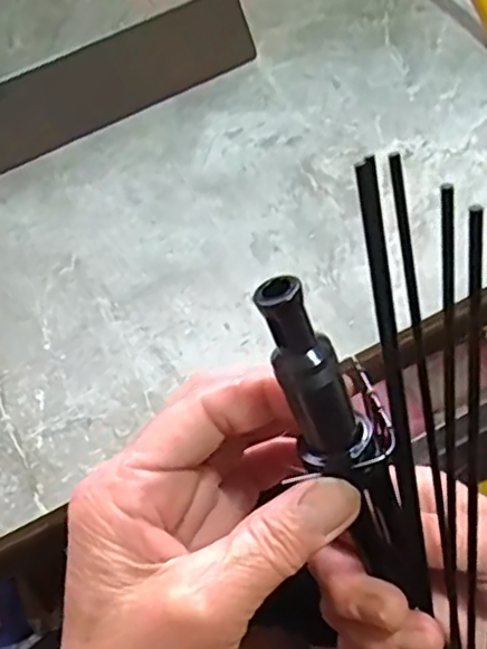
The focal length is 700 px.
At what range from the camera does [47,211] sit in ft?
1.125

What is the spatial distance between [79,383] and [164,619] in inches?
5.48

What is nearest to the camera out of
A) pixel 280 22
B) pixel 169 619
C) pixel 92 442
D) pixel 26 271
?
pixel 169 619

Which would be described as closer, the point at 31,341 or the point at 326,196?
the point at 31,341

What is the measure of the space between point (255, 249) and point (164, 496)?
0.158 metres

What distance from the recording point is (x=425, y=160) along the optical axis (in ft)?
1.213

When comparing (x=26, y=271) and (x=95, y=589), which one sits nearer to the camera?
(x=95, y=589)

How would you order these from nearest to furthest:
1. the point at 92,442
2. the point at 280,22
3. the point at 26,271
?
the point at 92,442 < the point at 26,271 < the point at 280,22

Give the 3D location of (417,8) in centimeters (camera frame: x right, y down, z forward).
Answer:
(9.8, -17.6, 42.2)

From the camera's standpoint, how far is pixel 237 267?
0.333m

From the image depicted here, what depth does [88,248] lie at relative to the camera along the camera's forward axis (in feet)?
1.092

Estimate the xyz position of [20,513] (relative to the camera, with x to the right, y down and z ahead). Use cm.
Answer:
(-9.0, 7.6, 27.2)

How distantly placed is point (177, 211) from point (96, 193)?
41 millimetres

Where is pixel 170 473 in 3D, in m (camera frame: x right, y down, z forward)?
(-0.023, 0.046, 0.210)

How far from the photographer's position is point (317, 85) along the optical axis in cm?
39.2

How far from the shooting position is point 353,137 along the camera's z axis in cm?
37.4

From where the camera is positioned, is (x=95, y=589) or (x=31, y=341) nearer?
(x=95, y=589)

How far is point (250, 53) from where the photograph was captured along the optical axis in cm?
39.5

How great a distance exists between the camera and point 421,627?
9.29 inches

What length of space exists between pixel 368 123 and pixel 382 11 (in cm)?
8.4

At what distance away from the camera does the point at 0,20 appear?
401mm

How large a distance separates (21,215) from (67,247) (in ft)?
0.097

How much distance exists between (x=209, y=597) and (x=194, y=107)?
0.877ft
